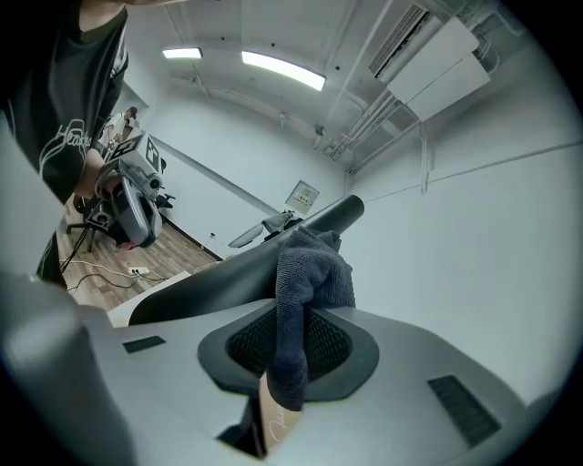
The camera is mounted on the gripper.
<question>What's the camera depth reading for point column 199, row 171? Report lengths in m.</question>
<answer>~2.40 m</answer>
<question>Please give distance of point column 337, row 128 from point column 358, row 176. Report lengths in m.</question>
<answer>~0.98 m</answer>
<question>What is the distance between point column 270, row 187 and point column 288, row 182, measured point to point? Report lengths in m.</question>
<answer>~0.37 m</answer>
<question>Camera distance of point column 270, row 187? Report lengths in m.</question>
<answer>~2.56 m</answer>
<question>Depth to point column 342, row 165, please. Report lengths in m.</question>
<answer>~2.66 m</answer>
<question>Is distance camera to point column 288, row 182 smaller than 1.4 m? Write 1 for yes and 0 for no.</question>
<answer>0</answer>
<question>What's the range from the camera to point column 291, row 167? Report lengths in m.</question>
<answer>~2.57 m</answer>
